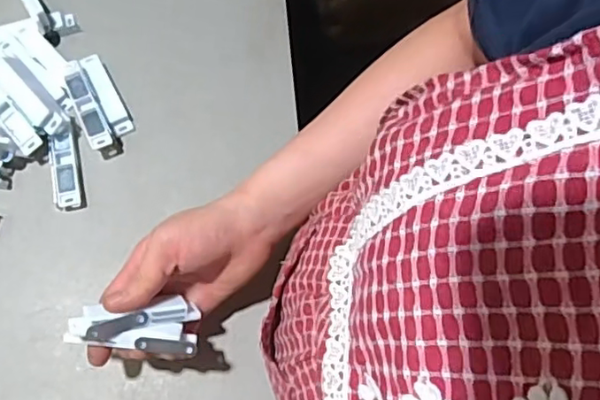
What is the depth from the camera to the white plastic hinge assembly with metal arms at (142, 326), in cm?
42.1
